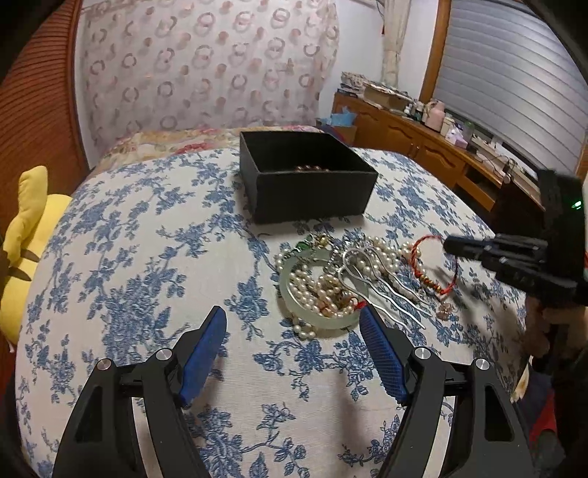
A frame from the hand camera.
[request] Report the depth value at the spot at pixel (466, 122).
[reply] Depth: 107.0 cm.
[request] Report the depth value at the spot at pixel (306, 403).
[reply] Depth: 11.5 cm.
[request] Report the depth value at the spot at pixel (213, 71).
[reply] Depth: 137.3 cm.
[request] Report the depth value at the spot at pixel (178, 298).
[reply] Depth: 15.2 cm.
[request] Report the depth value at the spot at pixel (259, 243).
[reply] Depth: 20.3 cm.
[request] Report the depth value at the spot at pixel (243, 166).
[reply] Depth: 25.7 cm.
